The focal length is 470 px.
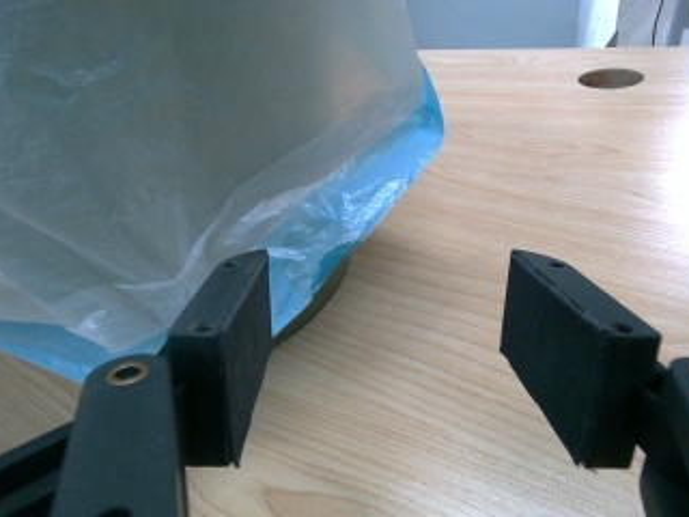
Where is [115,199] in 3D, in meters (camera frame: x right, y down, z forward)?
(-0.062, -0.016, 0.128)

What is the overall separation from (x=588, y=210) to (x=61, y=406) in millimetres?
284

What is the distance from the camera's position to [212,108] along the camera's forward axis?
137 millimetres

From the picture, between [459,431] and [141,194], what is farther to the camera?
[459,431]

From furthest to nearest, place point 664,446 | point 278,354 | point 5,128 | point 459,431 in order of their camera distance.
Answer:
1. point 278,354
2. point 459,431
3. point 5,128
4. point 664,446

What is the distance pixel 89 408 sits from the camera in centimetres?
6.3

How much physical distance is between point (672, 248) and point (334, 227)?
0.551 ft

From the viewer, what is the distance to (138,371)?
0.071 metres

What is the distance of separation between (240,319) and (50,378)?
7.91 inches

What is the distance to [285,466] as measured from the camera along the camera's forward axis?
172 mm

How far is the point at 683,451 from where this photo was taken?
6.2 centimetres

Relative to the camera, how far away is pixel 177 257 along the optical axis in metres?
0.144

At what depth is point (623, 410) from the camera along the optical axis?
0.076 meters

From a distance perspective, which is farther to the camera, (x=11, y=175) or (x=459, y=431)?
(x=459, y=431)

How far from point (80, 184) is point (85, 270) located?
25 millimetres

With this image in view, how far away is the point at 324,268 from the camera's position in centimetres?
16.2

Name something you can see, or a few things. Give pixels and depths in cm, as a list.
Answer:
- bag (110,141): 12.1 cm

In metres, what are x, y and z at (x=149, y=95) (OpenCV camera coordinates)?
(-0.051, -0.043, 0.123)
